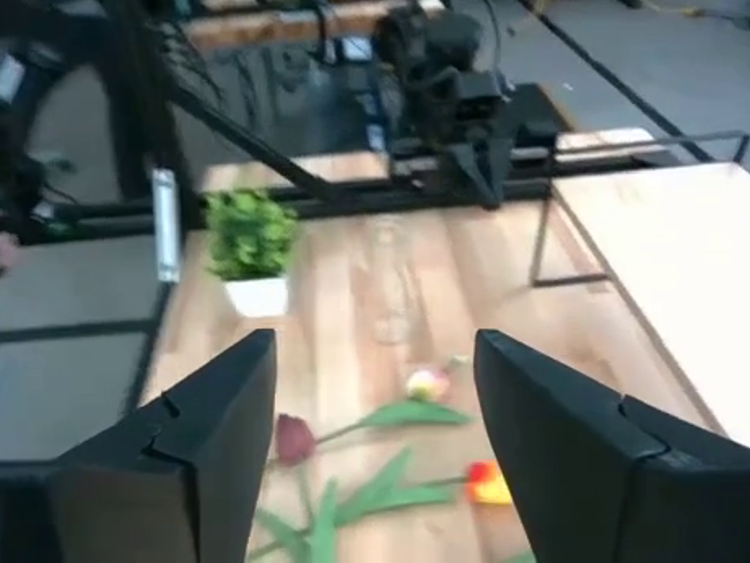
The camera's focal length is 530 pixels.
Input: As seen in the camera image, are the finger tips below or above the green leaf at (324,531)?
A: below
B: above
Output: B: above
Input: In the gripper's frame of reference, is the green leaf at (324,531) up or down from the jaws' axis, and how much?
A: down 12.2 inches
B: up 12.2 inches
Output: A: down 12.2 inches
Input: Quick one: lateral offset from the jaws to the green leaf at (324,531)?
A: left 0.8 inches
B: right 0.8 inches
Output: A: left 0.8 inches
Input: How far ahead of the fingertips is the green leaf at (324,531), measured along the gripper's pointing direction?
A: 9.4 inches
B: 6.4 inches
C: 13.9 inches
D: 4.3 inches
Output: A: 9.4 inches
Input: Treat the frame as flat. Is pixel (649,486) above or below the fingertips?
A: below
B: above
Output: A: below
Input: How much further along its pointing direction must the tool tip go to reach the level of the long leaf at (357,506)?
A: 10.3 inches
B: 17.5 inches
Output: A: 10.3 inches
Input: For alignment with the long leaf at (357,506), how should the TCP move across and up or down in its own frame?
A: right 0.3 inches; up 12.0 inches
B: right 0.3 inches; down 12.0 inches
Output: B: right 0.3 inches; down 12.0 inches
